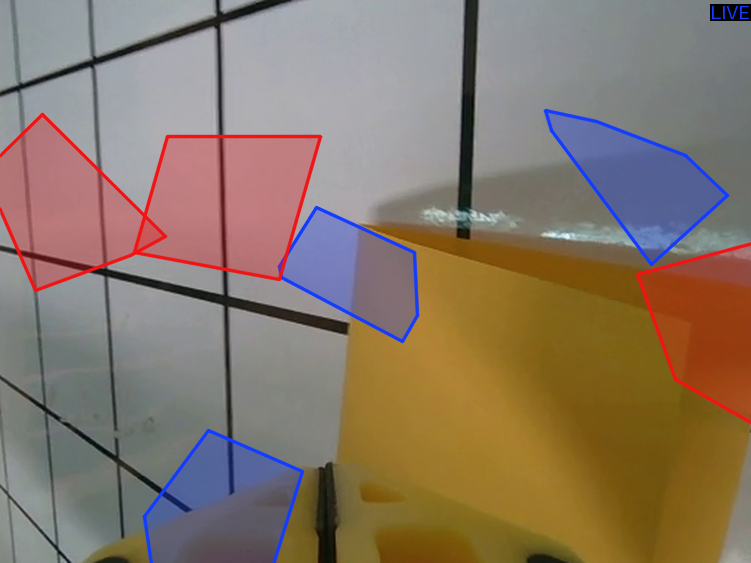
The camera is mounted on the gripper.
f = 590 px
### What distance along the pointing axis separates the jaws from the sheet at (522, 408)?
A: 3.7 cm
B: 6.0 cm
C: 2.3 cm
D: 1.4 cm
A

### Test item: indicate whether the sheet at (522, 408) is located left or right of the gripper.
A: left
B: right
B

